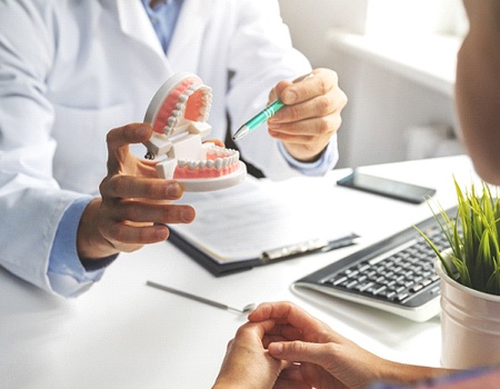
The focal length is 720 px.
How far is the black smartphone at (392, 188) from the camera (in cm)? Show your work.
Edge pixels: (344, 176), (429, 198)
True size across the view ≈ 14.2 cm
Apparent size = √((429 - 344)² + (198 - 176)²) = 88 px
Depth = focal length · true size / apparent size = 720 · 14.2 / 88 = 116.2 cm
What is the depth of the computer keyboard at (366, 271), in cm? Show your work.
Edge pixels: (295, 287), (436, 221)
True size across the view ≈ 18.0 cm
Apparent size = √((436 - 295)² + (287 - 221)²) = 156 px
Depth = focal length · true size / apparent size = 720 · 18.0 / 156 = 83.1 cm
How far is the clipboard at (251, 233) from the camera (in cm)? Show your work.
Edge pixels: (169, 241), (330, 203)
True size across the view ≈ 22.9 cm
Apparent size = √((330 - 169)² + (241 - 203)²) = 165 px
Depth = focal length · true size / apparent size = 720 · 22.9 / 165 = 99.9 cm
